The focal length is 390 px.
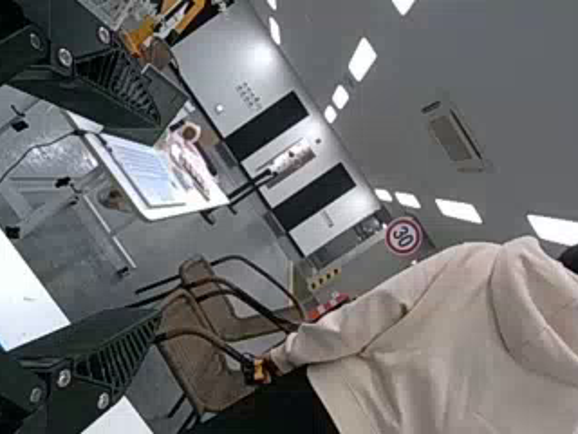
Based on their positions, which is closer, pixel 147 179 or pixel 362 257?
pixel 147 179

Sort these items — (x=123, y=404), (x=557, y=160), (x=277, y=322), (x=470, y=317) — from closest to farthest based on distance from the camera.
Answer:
1. (x=123, y=404)
2. (x=470, y=317)
3. (x=277, y=322)
4. (x=557, y=160)

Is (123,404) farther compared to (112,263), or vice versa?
(112,263)

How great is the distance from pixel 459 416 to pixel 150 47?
14.632 ft

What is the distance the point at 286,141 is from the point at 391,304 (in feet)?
24.223

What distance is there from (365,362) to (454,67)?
3.171m

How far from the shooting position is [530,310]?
69.0cm

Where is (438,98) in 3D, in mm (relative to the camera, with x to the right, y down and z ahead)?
(1499, -1191, 3894)

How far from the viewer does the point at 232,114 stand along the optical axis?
782.7 centimetres

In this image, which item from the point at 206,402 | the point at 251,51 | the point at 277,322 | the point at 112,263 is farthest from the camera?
the point at 251,51

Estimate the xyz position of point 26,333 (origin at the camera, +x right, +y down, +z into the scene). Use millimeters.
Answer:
(-266, 118, 400)

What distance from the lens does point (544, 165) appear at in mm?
2971

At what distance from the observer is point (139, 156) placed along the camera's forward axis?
124.0 centimetres

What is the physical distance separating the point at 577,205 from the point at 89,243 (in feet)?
10.960

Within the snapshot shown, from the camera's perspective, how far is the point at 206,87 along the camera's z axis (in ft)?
25.342

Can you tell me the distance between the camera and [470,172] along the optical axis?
4.266 metres

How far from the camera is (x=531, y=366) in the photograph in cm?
69.7

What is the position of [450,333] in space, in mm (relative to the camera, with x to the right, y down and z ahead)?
(319, 230, 764)

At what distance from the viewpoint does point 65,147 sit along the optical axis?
2.659m

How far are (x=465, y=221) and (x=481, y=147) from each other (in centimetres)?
182.1

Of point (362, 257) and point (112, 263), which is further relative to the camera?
point (362, 257)

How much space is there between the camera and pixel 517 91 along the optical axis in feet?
8.988

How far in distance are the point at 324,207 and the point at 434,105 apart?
428.1cm
